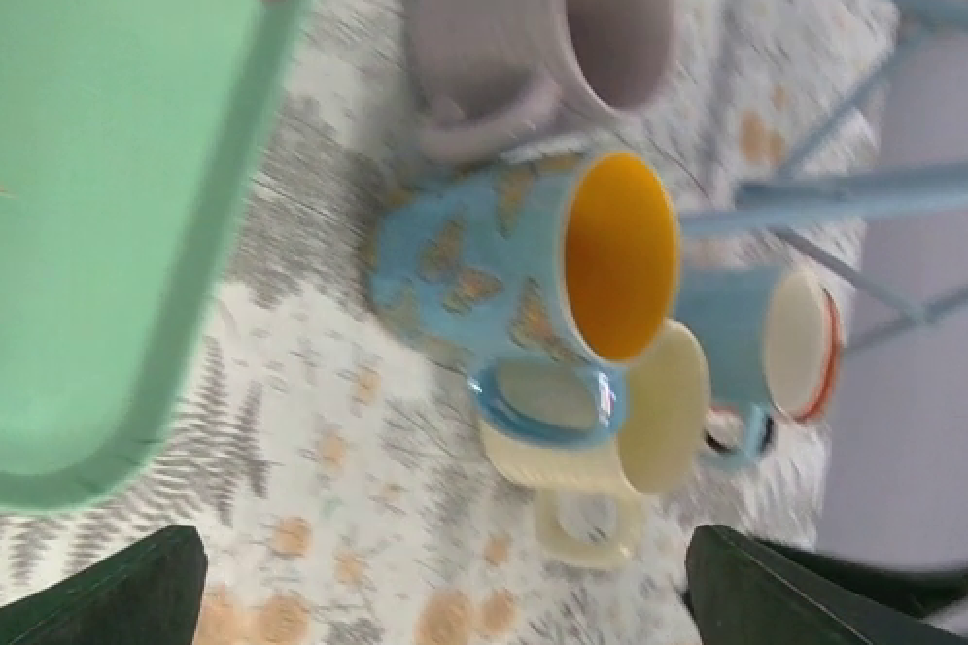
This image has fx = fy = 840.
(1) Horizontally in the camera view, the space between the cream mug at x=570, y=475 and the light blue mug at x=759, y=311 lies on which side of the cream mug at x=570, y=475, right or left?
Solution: Right
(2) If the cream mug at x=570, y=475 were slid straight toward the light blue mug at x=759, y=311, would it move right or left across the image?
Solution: Right
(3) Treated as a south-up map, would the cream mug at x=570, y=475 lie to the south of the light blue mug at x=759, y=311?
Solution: No
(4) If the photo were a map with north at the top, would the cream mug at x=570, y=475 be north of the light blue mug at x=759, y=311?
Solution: No
